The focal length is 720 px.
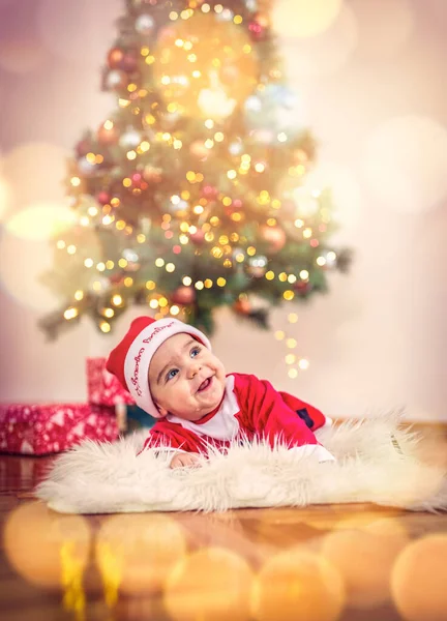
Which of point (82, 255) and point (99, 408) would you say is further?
point (82, 255)

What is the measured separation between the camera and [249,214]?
303 cm

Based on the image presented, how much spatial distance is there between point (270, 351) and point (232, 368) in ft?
0.65

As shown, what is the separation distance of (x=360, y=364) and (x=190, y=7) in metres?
1.76

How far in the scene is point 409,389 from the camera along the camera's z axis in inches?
130

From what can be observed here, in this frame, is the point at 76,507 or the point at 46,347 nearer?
the point at 76,507

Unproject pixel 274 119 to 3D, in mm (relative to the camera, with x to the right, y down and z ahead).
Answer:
(215, -801, 3027)

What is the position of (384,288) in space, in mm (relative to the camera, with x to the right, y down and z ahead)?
(752, -104, 3373)

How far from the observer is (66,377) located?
11.2ft

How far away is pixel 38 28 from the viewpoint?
3.46 meters

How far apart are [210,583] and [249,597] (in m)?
0.07

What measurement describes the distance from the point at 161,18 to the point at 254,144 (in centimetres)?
68

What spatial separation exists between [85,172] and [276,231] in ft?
2.75

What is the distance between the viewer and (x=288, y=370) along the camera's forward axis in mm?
3359

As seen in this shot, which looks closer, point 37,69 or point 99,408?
point 99,408

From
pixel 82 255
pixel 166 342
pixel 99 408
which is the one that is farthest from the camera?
pixel 82 255

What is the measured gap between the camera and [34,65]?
3.45 meters

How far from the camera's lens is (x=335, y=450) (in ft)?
5.29

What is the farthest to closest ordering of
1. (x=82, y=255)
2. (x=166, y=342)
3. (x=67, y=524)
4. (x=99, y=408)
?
(x=82, y=255) → (x=99, y=408) → (x=166, y=342) → (x=67, y=524)

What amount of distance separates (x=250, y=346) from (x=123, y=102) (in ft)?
4.02

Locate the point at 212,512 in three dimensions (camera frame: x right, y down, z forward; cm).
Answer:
(-2, 35, 124)

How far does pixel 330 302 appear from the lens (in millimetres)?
3385

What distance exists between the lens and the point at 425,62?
335 centimetres
